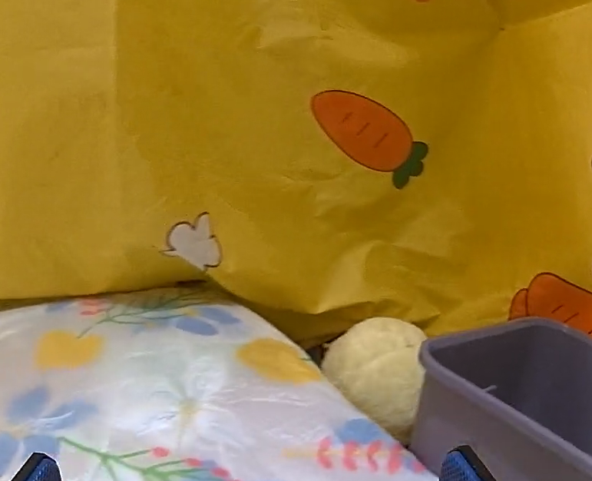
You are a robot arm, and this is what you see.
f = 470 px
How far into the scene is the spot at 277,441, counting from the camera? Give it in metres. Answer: 0.299
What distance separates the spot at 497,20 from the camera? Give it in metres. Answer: 0.530
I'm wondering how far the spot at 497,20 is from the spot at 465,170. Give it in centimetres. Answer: 21.5
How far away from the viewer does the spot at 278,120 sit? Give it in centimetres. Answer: 50.6
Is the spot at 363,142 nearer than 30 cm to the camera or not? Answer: no
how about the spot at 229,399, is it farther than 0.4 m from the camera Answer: no
